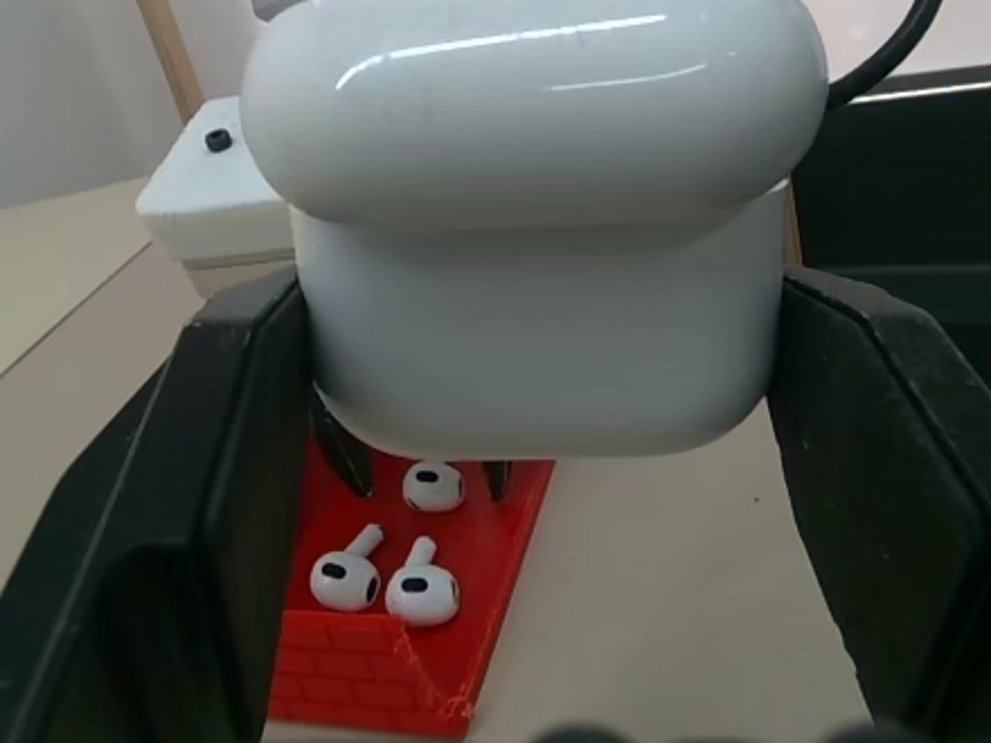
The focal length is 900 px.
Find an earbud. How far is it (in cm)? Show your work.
Position in the image: (345, 577)
Endpoints: (314, 566), (375, 569)
Span in pixels = √((375 − 314)² + (569 − 566)²) = 61 px
Physical span ≈ 1.6 cm
Depth = focal length × physical span / span in pixels = 900 × 1.6 / 61 = 23.6 cm
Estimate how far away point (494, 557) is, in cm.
23.5
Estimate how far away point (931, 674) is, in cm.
6.5
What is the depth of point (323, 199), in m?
0.080
